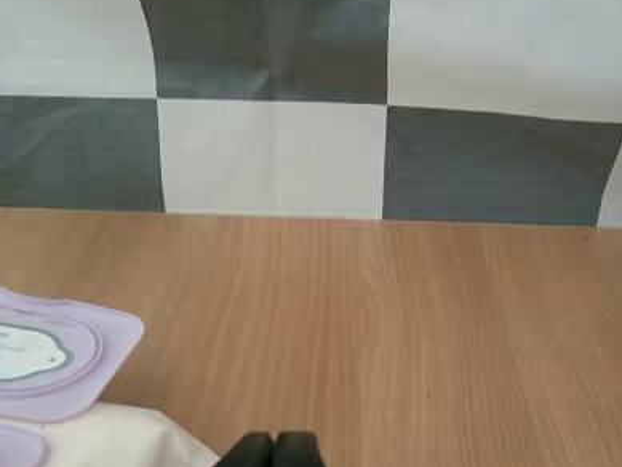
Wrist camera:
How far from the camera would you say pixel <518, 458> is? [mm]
263 millimetres
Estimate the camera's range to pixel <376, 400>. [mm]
296 millimetres
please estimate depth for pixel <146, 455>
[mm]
202 millimetres
